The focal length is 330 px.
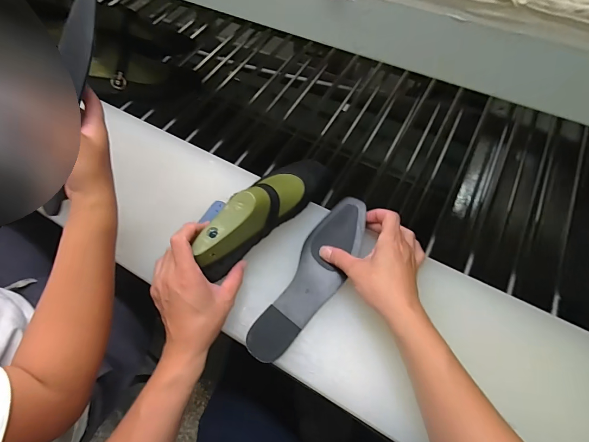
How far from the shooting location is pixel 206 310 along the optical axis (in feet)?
1.258

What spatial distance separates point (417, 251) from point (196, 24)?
2.912 ft

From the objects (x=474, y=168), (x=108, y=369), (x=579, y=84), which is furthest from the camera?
(x=474, y=168)

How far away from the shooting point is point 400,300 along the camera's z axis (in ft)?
1.264

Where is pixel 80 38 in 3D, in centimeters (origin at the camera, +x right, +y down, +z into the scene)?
(-24.6, -20.8, 36.1)

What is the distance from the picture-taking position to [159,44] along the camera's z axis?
87.3 cm

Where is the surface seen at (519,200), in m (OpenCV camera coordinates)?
(0.555, -0.050, 0.877)

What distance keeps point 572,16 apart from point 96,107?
46.2cm

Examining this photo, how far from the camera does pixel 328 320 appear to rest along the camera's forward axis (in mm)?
451

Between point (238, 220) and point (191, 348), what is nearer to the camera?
point (191, 348)

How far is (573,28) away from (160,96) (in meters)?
0.837

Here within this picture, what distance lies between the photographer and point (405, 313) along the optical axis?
379mm

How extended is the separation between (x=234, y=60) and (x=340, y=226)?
904mm

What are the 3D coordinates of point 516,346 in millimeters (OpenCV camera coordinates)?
(267, 153, 427)

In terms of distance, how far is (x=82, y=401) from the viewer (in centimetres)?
34.9

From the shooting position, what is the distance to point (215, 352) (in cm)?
103.5

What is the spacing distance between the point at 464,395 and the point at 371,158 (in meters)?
0.827

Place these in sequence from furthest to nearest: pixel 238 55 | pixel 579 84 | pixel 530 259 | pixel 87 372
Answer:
pixel 238 55, pixel 530 259, pixel 87 372, pixel 579 84

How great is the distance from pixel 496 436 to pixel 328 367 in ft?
0.581

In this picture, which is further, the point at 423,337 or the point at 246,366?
the point at 246,366

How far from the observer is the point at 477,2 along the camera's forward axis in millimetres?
278

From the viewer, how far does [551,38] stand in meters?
0.277

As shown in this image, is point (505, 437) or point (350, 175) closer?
point (505, 437)
